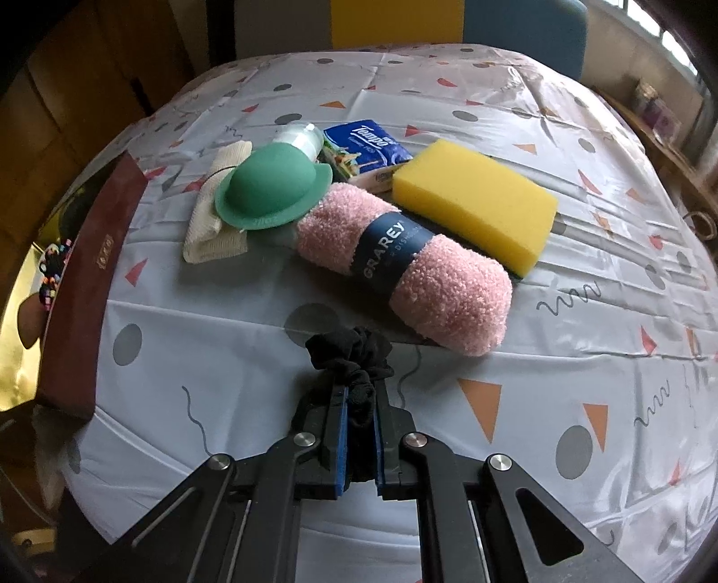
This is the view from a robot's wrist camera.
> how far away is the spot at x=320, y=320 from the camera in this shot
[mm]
146mm
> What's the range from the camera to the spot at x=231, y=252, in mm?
165mm
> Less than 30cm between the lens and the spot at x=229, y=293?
yes
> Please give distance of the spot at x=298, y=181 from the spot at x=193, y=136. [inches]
10.8in
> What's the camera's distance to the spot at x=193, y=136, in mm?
264mm
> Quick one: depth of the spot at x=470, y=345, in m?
0.115m
